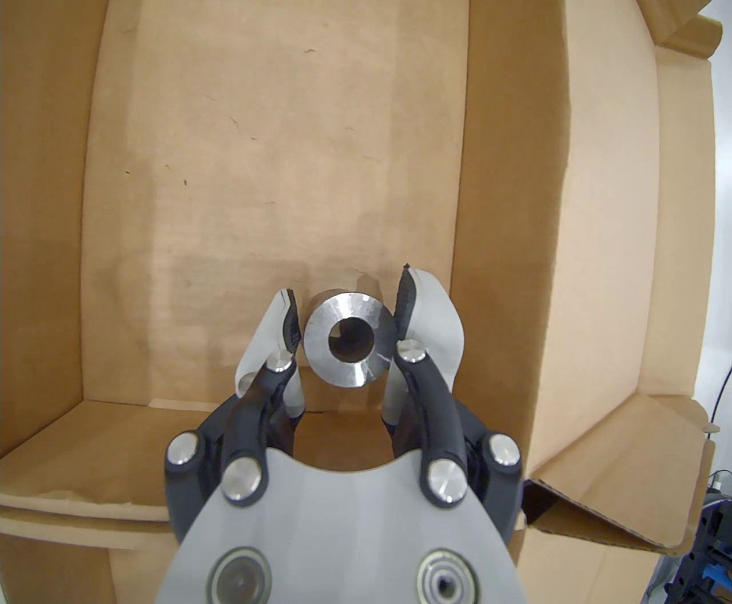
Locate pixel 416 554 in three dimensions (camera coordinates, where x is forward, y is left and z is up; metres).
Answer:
(0.047, -0.011, -0.048)

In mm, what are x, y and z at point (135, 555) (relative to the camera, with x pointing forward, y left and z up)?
(150, 137, -164)

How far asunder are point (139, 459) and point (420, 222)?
177 mm

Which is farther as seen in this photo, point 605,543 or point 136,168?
point 136,168

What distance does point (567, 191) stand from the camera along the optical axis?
10.3cm

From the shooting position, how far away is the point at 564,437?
12.4 centimetres

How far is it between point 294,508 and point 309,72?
0.615ft

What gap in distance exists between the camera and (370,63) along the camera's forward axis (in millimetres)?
149

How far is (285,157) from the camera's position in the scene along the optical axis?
14.7 cm

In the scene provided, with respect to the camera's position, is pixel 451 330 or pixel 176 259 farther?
pixel 176 259

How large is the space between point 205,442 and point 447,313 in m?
0.086

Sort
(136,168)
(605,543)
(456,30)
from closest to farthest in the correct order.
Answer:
(605,543) < (136,168) < (456,30)

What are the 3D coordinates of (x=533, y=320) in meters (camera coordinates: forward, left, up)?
(0.113, -0.074, -0.012)

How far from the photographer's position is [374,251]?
0.159 meters

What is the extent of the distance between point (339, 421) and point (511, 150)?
16.7 centimetres

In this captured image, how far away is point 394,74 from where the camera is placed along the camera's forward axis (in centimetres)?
15.2

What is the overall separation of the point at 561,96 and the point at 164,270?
19.9 centimetres

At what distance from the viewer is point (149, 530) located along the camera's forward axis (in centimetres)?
8.6

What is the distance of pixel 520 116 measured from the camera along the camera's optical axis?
0.121m

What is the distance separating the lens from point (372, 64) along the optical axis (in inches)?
5.87

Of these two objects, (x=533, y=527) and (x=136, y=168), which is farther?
(x=136, y=168)

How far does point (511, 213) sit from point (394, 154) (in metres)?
0.073

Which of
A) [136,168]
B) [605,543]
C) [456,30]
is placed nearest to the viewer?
[605,543]
